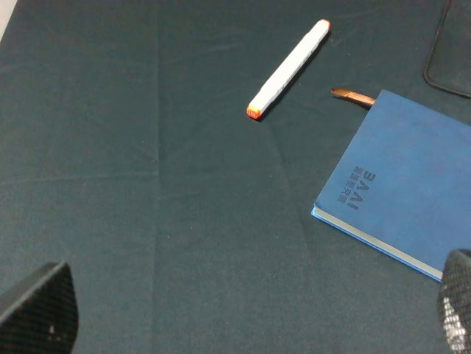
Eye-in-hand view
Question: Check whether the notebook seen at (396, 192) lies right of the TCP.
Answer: Yes

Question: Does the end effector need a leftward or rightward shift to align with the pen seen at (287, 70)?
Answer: Right for the pen seen at (287, 70).

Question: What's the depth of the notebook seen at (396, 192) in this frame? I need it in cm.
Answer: The depth is 38.3 cm.

